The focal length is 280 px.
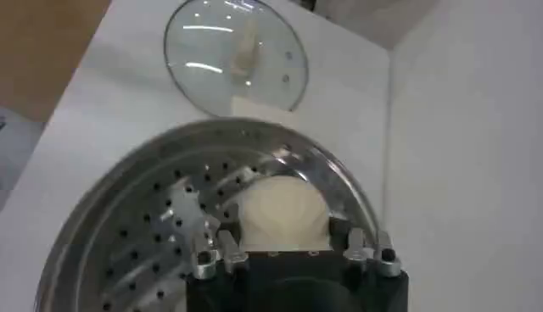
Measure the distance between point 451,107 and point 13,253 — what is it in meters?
0.695

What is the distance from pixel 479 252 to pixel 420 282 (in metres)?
0.109

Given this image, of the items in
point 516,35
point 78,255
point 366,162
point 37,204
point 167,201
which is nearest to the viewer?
point 78,255

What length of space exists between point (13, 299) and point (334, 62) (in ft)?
2.184

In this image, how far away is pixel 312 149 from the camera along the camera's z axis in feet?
0.941

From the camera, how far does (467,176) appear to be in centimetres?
41.9

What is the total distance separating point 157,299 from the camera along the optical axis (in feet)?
0.862

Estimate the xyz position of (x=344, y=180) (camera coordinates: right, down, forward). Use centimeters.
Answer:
(7.4, 2.1, 29.1)

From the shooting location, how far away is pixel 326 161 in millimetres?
287

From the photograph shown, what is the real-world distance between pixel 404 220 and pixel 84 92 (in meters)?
0.588

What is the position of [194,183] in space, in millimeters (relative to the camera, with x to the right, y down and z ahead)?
(-87, 26, 305)

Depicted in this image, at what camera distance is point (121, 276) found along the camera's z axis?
25.8 cm

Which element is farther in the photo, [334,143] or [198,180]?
[334,143]

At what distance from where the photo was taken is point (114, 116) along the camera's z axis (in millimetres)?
438

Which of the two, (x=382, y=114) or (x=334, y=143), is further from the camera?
(x=382, y=114)

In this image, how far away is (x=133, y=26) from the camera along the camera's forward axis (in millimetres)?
492

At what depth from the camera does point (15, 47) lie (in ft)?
3.091

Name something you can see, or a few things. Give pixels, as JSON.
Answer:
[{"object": "baozi", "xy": [282, 214]}]
